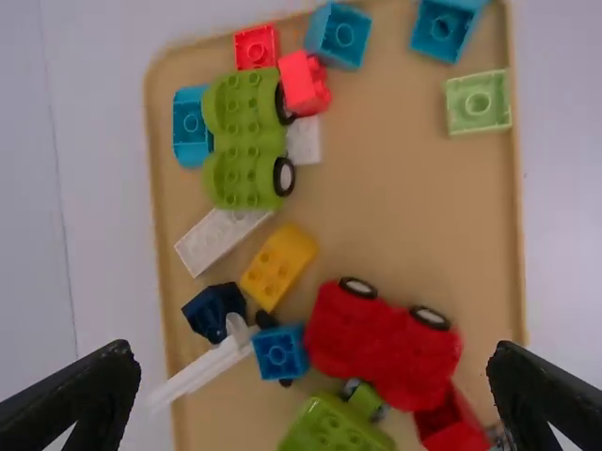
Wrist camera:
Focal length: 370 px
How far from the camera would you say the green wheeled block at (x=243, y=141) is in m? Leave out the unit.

0.252

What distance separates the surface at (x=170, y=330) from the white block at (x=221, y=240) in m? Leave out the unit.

0.102

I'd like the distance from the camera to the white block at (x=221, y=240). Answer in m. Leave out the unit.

0.278

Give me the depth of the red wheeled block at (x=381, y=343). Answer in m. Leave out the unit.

0.227

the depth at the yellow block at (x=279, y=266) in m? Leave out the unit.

0.254

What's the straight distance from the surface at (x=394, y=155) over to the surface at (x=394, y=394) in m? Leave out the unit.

0.152

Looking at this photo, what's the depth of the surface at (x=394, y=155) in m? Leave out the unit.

0.243

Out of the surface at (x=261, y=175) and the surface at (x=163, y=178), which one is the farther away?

surface at (x=163, y=178)

